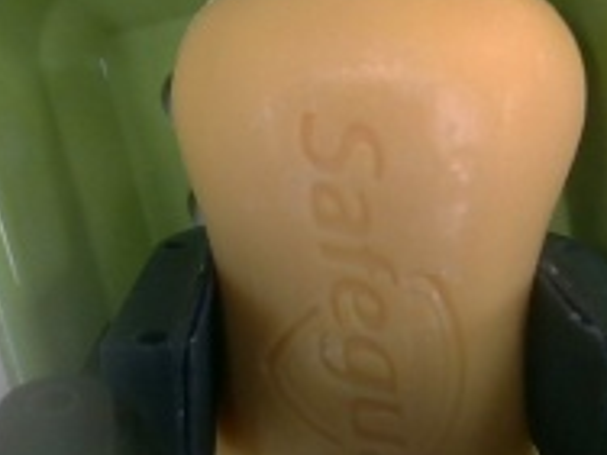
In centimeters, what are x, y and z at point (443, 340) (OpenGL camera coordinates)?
(1.5, -1.2, -7.7)

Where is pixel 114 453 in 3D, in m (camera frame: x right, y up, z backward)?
(-0.017, -0.020, -0.063)

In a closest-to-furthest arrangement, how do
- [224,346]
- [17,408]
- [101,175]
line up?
[17,408] < [224,346] < [101,175]

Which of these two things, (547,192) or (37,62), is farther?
(37,62)

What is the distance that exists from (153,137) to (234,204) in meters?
0.04

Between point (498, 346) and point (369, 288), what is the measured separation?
0.02m

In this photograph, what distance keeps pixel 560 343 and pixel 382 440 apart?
0.02m

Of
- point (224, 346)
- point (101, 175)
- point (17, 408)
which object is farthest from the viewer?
point (101, 175)

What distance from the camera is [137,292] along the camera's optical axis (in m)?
0.08

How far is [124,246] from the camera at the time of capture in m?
0.11

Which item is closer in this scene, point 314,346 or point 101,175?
point 314,346

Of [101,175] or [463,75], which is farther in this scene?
[101,175]

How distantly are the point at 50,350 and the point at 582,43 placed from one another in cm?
7.8

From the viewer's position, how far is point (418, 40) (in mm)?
71

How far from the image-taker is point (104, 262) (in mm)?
107

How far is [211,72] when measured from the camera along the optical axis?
0.08 metres

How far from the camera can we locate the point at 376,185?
73mm

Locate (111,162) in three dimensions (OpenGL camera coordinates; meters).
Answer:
(-0.030, 0.010, -0.110)

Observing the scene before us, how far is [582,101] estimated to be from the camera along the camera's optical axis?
3.32 inches

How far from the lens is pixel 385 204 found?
73 millimetres

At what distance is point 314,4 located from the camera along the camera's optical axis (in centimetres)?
7.4

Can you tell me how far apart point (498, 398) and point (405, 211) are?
0.03 meters
